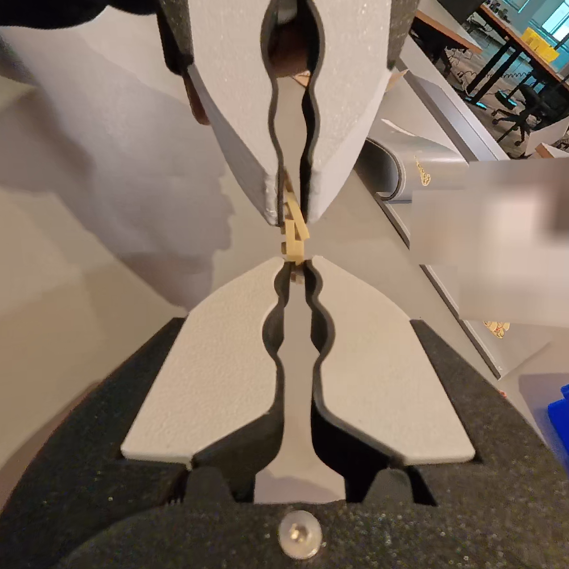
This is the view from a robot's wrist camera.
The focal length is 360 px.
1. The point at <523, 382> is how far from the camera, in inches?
about 11.5in
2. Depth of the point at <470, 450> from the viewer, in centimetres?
about 6.3cm
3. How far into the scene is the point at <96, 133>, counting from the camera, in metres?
about 0.234m
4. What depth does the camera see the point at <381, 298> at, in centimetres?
about 10.3cm
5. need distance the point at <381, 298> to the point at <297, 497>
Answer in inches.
about 4.5in
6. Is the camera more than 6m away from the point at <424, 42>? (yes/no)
no
